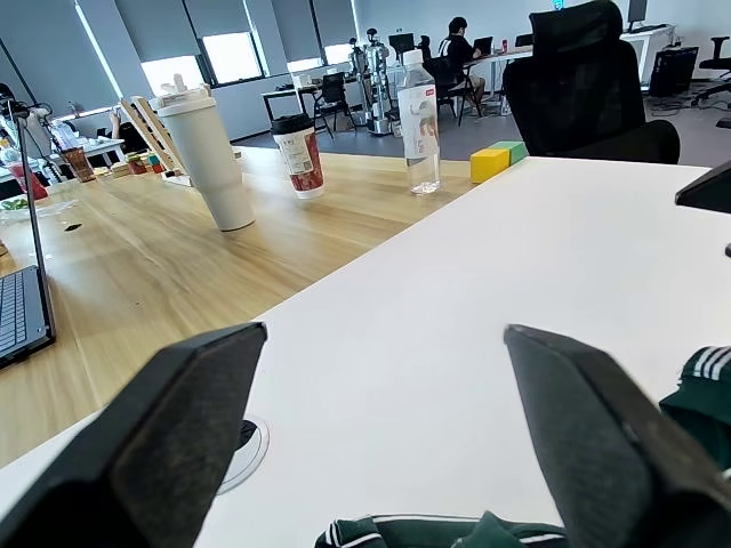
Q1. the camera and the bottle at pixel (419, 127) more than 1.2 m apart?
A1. no

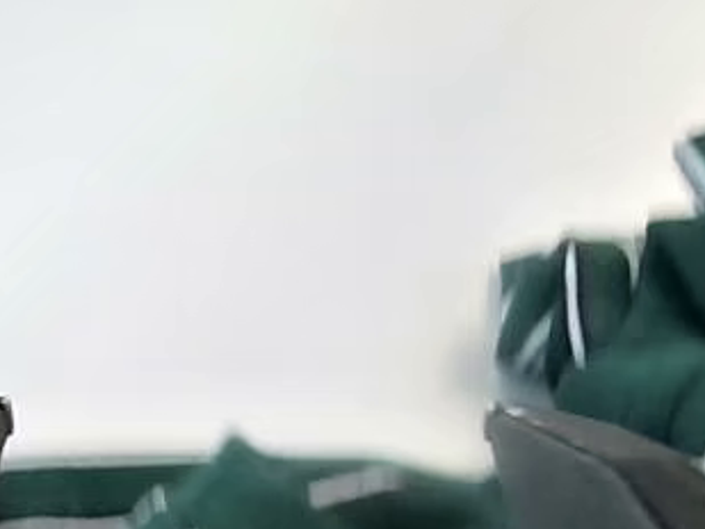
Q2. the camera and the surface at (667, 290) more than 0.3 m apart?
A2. no

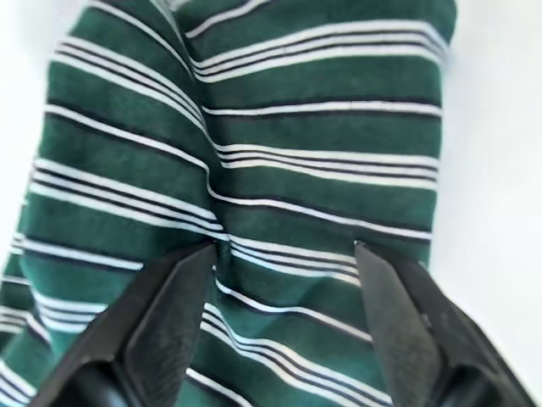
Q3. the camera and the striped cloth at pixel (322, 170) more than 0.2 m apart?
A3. no

